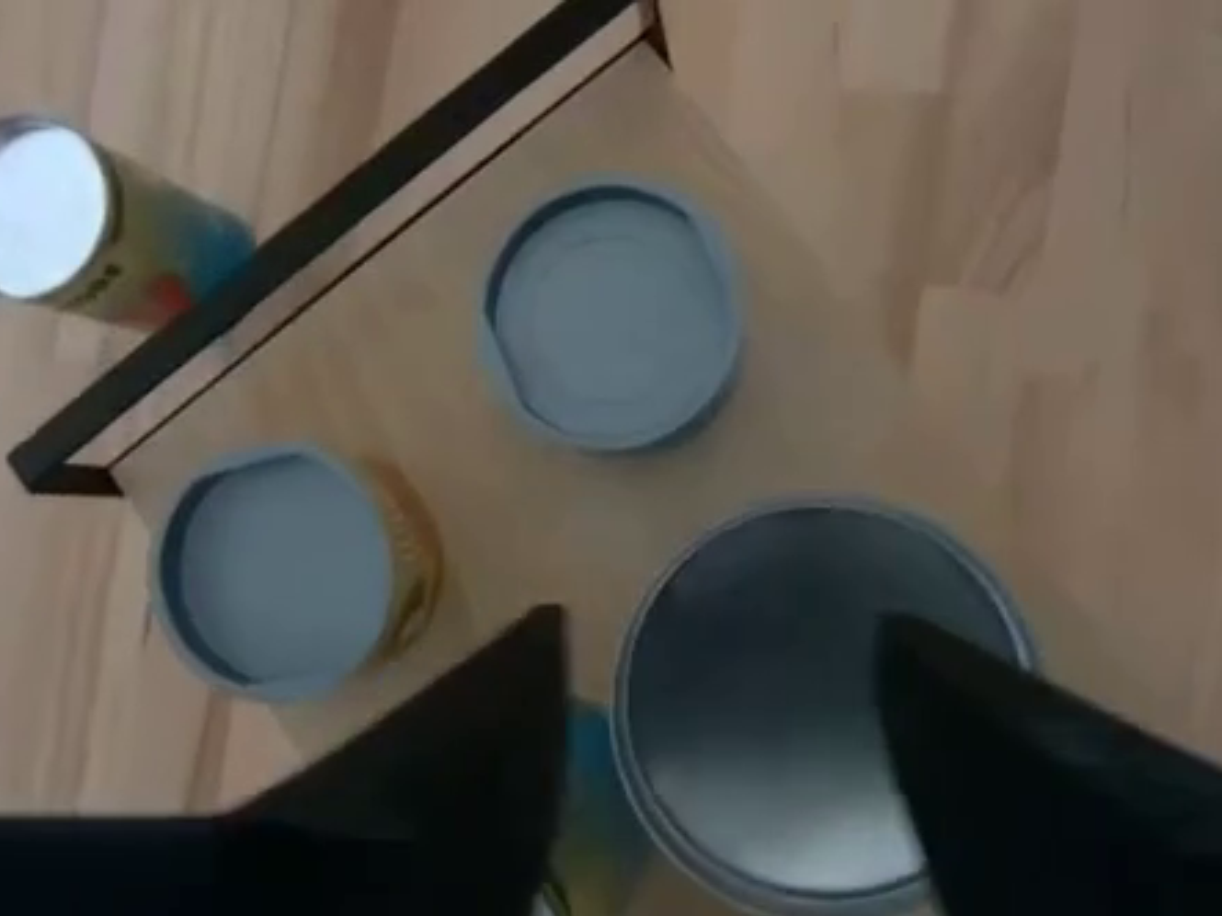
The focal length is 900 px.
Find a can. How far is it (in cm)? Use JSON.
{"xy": [81, 235], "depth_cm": 31.5}
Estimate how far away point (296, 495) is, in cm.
22.3
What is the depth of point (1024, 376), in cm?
37.2
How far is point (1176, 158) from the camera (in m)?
0.367
